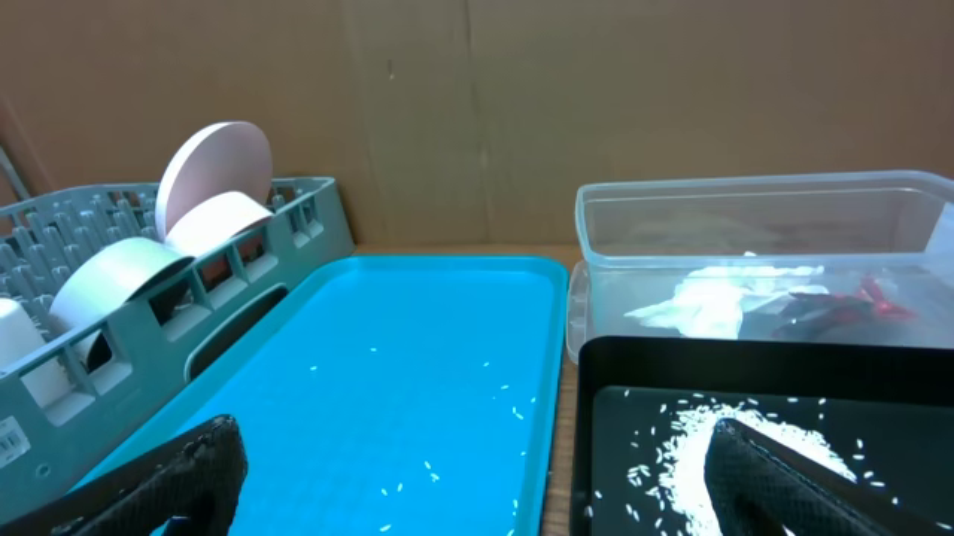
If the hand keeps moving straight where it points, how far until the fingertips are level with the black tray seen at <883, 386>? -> 18.9 centimetres
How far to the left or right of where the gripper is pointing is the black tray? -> 27.4 centimetres right
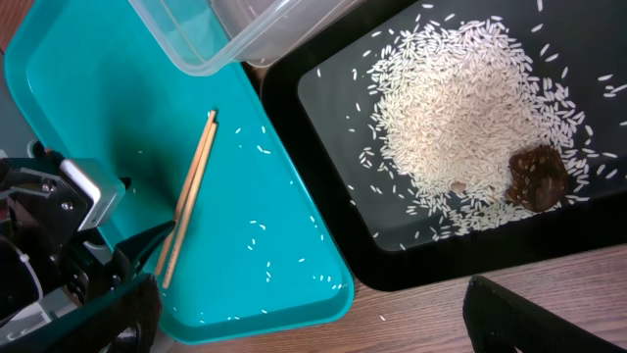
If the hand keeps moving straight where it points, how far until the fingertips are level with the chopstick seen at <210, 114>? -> 21.6 centimetres
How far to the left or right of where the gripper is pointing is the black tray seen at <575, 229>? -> 17.4 centimetres right
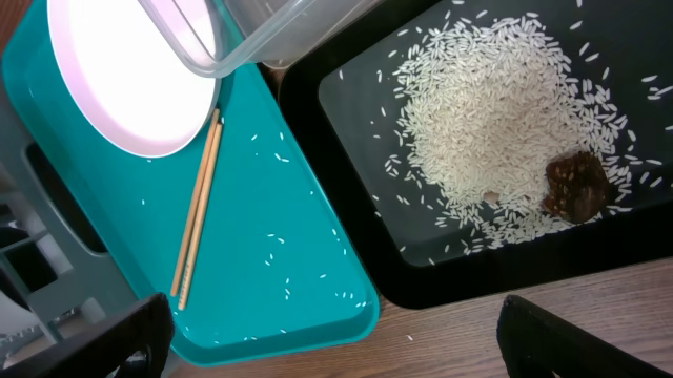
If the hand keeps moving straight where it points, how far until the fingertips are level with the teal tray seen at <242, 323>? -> 20.5 centimetres
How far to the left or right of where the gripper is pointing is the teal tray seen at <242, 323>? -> 10.2 centimetres left
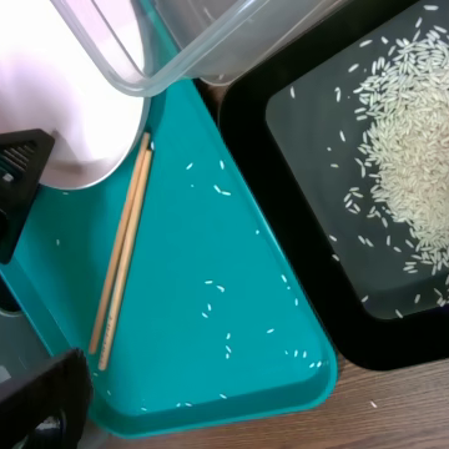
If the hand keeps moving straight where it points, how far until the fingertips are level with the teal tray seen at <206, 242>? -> 19.8 centimetres
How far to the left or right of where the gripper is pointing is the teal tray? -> 5.8 centimetres left
